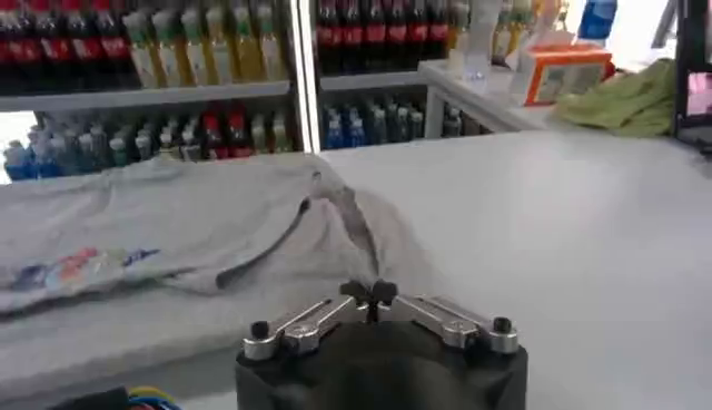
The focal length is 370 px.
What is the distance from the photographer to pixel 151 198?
392mm

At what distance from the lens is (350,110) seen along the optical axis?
1.348 meters

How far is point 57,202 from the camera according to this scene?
39.1 cm

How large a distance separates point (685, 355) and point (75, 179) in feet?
1.931

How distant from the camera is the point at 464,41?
119.5 cm

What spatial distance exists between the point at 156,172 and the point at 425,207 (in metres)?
0.320

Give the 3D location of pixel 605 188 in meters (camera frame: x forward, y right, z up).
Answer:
(0.409, 0.275, 0.026)

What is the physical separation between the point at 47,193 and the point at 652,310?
583mm

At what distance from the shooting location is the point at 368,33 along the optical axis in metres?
1.141

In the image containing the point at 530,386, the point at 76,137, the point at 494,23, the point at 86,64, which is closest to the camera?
the point at 530,386

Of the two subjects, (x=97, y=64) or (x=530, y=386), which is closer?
(x=530, y=386)

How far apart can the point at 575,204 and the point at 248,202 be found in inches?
13.44

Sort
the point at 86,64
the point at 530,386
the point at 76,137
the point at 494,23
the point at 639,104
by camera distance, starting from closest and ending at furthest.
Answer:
the point at 530,386, the point at 639,104, the point at 494,23, the point at 86,64, the point at 76,137

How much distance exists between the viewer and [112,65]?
104.8cm

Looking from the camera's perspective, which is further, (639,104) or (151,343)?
(639,104)

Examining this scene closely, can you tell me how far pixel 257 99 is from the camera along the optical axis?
1.327 meters

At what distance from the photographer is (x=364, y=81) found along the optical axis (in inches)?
46.73

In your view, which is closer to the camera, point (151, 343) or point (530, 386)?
point (530, 386)

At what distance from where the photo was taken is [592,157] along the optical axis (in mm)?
480

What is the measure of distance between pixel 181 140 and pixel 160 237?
0.967 metres

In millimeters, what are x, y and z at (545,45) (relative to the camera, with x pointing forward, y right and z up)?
(706, 359, 321)

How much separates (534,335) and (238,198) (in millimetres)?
301

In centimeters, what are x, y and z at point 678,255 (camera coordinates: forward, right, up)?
(30.9, 27.0, -3.7)
